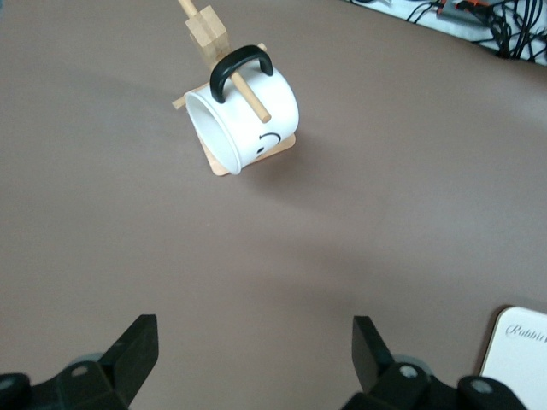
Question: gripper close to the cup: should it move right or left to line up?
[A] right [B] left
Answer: [B]

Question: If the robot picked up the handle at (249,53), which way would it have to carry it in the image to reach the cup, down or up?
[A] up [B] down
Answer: [B]

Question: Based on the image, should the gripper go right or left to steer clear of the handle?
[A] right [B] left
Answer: [A]

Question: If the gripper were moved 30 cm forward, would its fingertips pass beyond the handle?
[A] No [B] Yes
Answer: [B]

